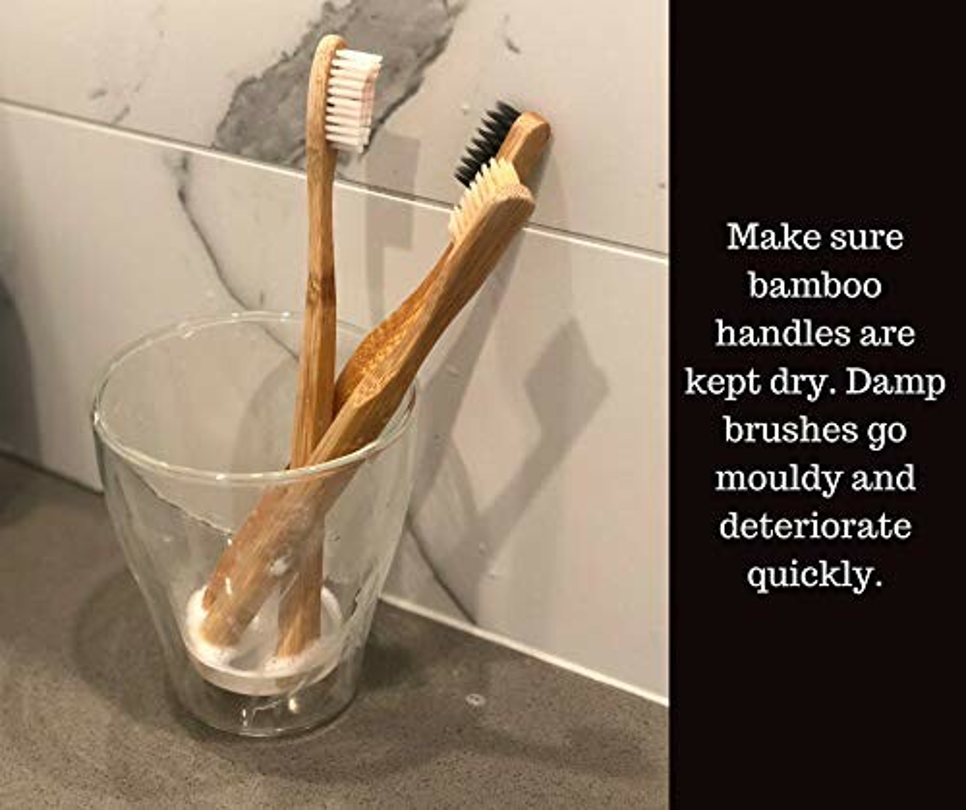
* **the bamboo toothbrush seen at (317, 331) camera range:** 61.2 cm
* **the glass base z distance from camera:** 65.2 cm
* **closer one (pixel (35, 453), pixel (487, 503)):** pixel (487, 503)
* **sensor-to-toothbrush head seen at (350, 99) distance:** 59.0 cm
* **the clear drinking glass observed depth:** 59.6 cm
